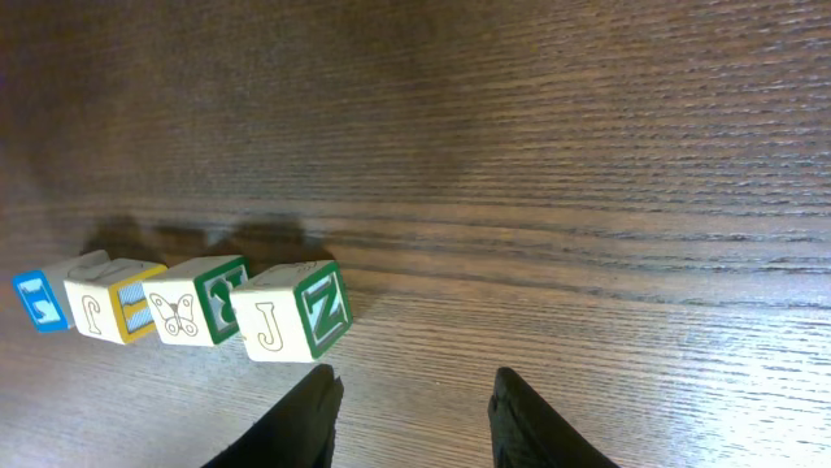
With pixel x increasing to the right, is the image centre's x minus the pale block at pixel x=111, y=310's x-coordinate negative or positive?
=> Positive.
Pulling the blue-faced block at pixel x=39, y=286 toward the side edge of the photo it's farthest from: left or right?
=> Right.
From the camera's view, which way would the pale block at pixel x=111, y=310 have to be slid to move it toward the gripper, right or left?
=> Right.
